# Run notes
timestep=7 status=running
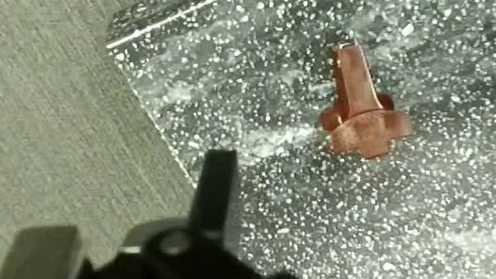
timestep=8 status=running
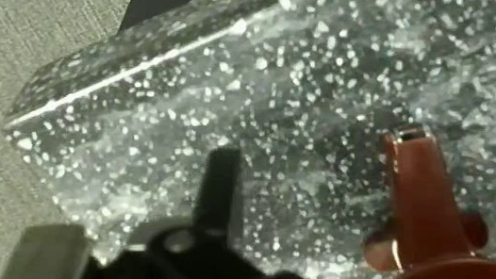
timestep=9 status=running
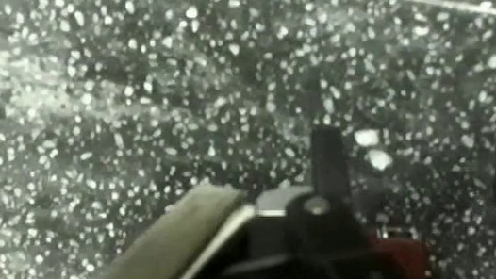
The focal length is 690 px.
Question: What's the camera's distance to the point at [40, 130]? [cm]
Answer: 18.3

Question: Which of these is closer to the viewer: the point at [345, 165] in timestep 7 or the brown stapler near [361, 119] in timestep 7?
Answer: brown stapler near [361, 119] in timestep 7

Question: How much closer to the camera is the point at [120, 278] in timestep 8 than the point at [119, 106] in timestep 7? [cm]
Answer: 112.6

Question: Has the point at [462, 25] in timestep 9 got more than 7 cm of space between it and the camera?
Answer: yep

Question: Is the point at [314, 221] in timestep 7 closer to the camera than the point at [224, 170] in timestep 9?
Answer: nope

